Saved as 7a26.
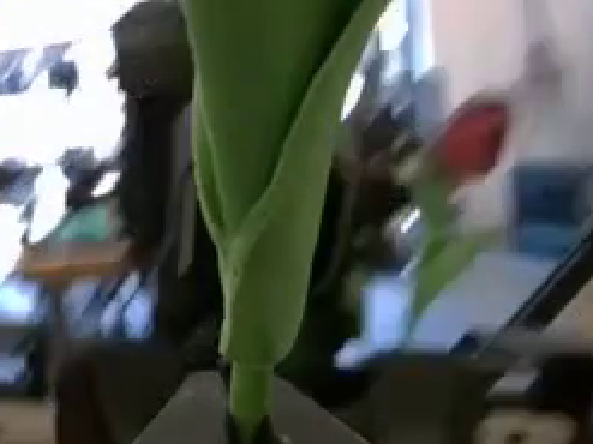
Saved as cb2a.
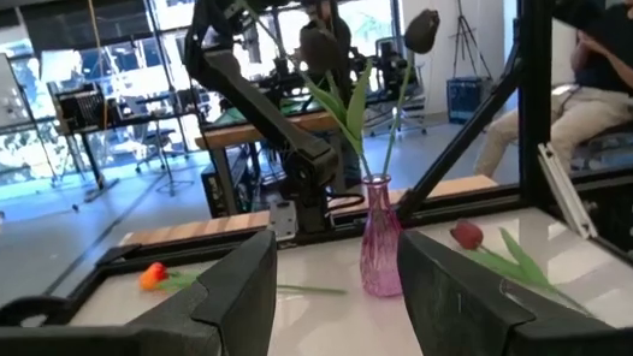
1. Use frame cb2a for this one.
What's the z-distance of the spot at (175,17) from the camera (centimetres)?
406.9
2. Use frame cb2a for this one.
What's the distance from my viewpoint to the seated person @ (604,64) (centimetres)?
205.8
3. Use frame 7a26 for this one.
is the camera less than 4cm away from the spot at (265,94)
No.
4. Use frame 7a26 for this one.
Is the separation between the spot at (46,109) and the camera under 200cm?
No.
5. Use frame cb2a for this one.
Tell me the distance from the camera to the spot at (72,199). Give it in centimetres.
412.1
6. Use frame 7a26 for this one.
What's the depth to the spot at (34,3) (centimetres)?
390.5
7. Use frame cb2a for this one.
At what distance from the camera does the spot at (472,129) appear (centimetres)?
60.1
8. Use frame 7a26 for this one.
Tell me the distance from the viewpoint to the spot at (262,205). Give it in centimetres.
8.6
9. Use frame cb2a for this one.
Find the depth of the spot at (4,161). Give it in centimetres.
413.0
